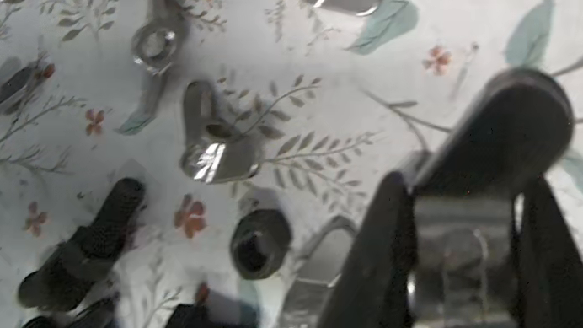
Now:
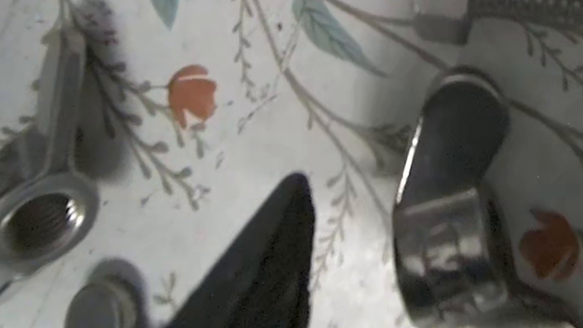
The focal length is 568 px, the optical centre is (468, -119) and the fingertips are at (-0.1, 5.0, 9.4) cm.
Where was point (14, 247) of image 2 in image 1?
[149, 58]
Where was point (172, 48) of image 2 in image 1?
out of view
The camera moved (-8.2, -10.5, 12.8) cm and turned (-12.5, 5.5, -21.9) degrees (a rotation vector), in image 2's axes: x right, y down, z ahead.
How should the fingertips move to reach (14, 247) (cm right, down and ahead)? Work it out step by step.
Match in image 1: (149, 58)
Lens distortion: small
With the camera's turn undone = (149, 58) rotated by (12.5, -5.5, 21.9) degrees = (59, -207)
Parallax in y = -207 − 247 = -454 px
Pixels from centre = -207 − (-119) = -88 px
Depth = (focal length × move down − pixels from centre × move ahead) ÷ parallax = (568 × (-10.5) − (-88) × 12.8) ÷ (-454) = (-5964 − (-1126.4)) ÷ (-454) = -4837.6 ÷ (-454) = 10.7 cm
Right of the camera ≈ -8.6 cm
Down from the camera ≈ 6.5 cm
From the fingertips = (right, down, depth) − fingertips = (-8.6, 6.5, 10.7) − (-0.1, 5.0, 9.4) = (-8.5, 1.5, 1.3) cm
If I closed now, would that point be between the fingertips? no
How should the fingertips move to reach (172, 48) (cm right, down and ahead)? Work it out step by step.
Match in image 1: out of view, so can't triangulate
Estimated depth ≈ 12.0 cm
Right of the camera ≈ -6.2 cm
Down from the camera ≈ 3.3 cm
From the fingertips = (right, down, depth) − fingertips = (-6.2, 3.3, 12.0) − (-0.1, 5.0, 9.4) = (-6.1, -1.7, 2.6) cm
If I closed now, would that point be between the fingertips? no
